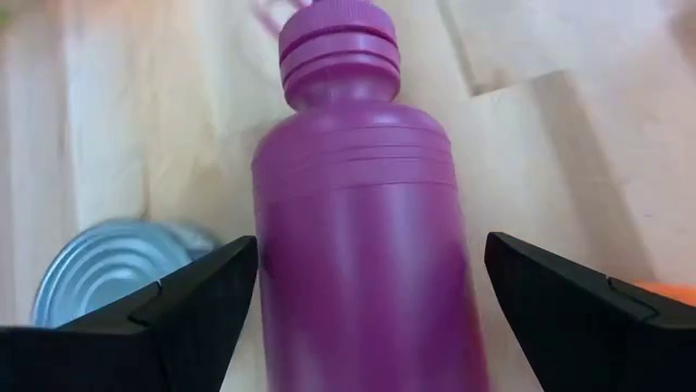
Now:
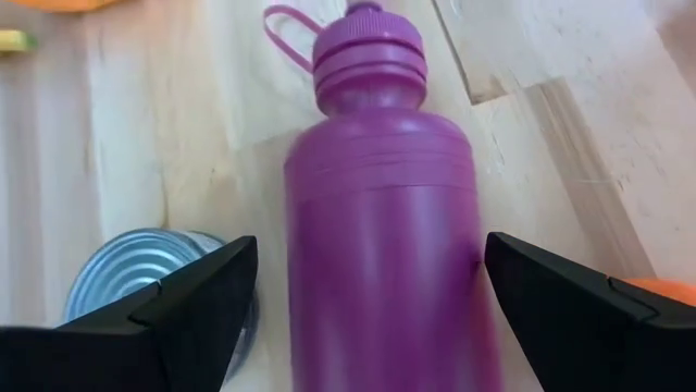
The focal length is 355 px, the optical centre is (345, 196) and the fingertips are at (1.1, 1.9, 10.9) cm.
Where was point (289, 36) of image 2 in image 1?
[280, 14]
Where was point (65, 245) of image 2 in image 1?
[37, 235]
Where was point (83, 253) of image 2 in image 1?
[55, 244]
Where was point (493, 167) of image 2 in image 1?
[492, 161]
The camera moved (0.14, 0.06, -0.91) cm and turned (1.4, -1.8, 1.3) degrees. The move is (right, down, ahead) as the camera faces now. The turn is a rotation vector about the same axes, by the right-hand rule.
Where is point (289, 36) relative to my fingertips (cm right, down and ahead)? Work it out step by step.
Match in image 1: (280, 14)
Lens distortion: small
Corrected for the turn = (280, 14) rotated by (-1.4, 1.8, -1.3) degrees = (288, 27)
Shift in y = 27 - 36 = -9 px, too small to triangulate
Estimated depth ~ 20.6 cm
Right of the camera = (x - centre x) * depth / focal length = (289 - 345) * 20.6 / 355 = -3.2 cm
Down from the camera = (y - centre y) * depth / focal length = (36 - 196) * 20.6 / 355 = -9.3 cm
From the fingertips = (right, down, depth) - fingertips = (-3.2, -9.3, 20.6) - (1.1, 1.9, 10.9) = (-4.3, -11.2, 9.7) cm
Would closing now pinch that exact spot? no
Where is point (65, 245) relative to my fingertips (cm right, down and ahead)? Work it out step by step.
Match in image 1: (37, 235)
Lens distortion: small
Corrected for the turn = (37, 235) rotated by (-1.4, 1.8, -1.3) degrees = (56, 249)
Shift in x = 56 - 65 = -9 px, too small to triangulate
Estimated depth ~ 21.5 cm
Right of the camera ~ -17.2 cm
Down from the camera ~ 3.0 cm
From the fingertips = (right, down, depth) - fingertips = (-17.2, 3.0, 21.5) - (1.1, 1.9, 10.9) = (-18.3, 1.1, 10.6) cm
Would closing now pinch that exact spot? no
